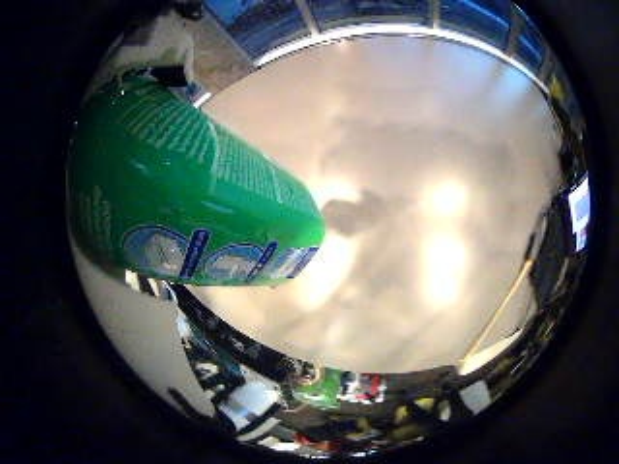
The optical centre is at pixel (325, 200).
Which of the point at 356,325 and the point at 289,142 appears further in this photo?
the point at 289,142

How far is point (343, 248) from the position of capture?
24.1cm

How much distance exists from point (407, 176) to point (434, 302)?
0.231 metres

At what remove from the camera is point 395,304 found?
0.651ft

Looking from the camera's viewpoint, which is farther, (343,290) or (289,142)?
(289,142)

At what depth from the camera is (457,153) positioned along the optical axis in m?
0.215

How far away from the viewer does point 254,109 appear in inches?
15.08

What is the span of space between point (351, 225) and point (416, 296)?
0.174m

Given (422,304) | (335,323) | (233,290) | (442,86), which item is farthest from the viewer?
(233,290)

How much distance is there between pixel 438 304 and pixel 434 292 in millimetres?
28

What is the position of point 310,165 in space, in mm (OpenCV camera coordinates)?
(-40, -57, 288)

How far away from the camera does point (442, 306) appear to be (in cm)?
17.1

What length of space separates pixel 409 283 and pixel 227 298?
0.457 metres

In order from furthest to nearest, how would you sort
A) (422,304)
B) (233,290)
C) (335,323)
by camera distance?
1. (233,290)
2. (335,323)
3. (422,304)

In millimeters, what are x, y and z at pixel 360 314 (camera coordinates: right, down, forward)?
(54, 215, 209)

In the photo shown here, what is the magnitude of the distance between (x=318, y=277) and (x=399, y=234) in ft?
0.531

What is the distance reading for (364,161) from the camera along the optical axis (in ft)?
0.850

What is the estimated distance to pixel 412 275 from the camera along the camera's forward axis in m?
0.202

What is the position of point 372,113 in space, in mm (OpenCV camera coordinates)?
(87, -166, 271)

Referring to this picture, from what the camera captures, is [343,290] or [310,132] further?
[310,132]

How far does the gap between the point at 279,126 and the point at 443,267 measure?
0.457 metres

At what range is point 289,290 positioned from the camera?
0.830ft

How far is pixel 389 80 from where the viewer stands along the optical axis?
281 millimetres
